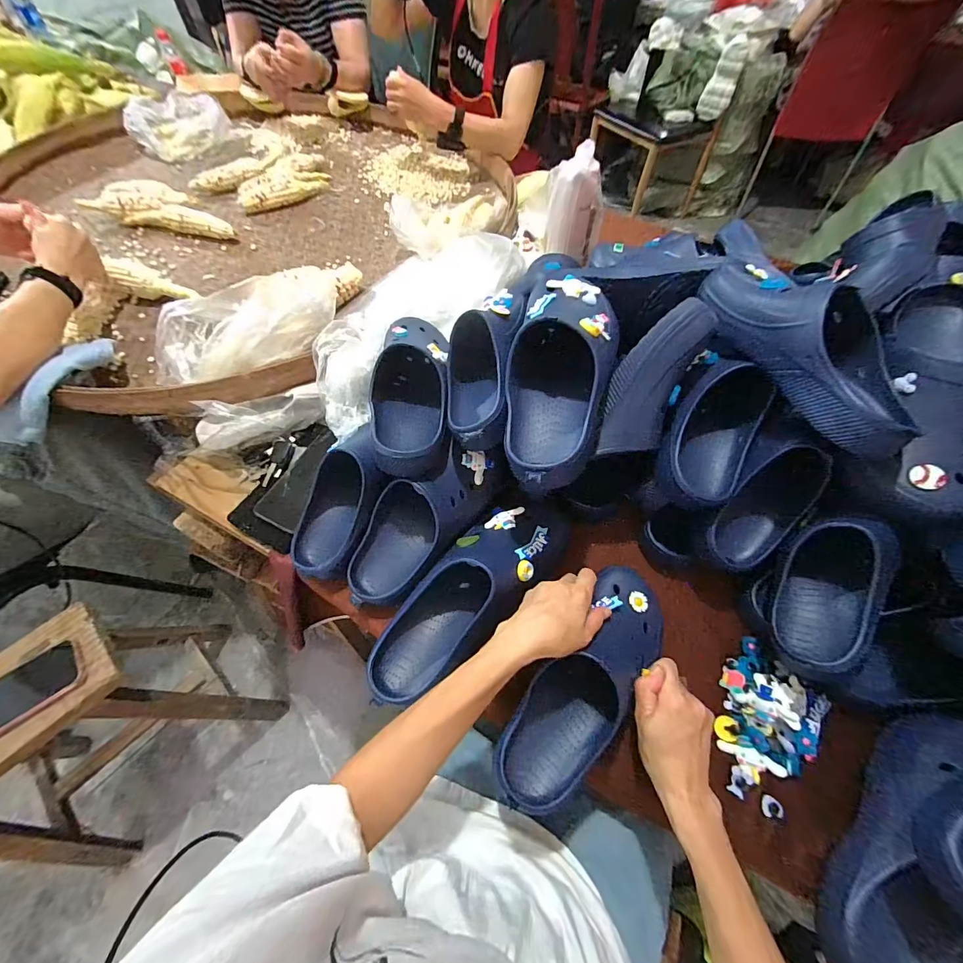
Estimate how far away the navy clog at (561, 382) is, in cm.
46.6
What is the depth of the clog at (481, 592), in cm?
48.3
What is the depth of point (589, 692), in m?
0.41
